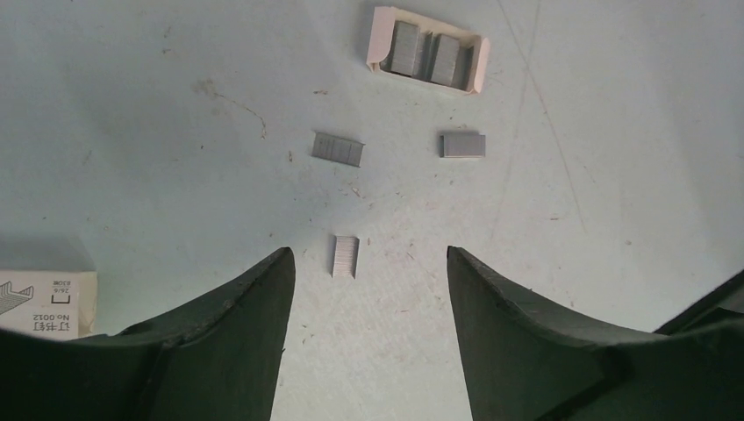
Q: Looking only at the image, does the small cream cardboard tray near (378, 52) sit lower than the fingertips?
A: no
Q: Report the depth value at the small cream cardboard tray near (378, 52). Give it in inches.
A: approx. 7.4 in
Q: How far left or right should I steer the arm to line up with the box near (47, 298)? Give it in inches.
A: left 5.5 in
